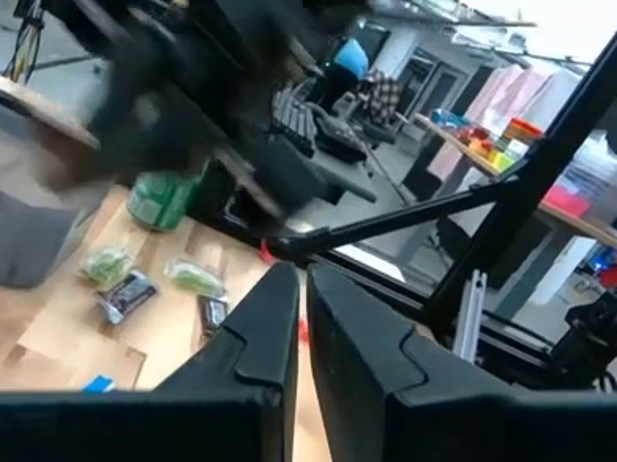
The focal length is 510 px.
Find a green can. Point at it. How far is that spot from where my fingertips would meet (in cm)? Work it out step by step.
Where the fingertips would meet: pixel (304, 285), depth ≈ 11.0 cm
Green can: pixel (160, 197), depth ≈ 56.3 cm
Ahead = object depth - fingertip depth = 56.3 - 11.0 = 45.3 cm
Right of the fingertips ≈ -11.6 cm
Down from the fingertips ≈ -1.7 cm
Total distance = √(ahead² + right² + down²) = √(45.3² + (-11.6)² + (-1.7)²) = 46.8 cm
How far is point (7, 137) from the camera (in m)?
0.523
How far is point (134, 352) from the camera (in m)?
0.397
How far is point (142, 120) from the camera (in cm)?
25.3
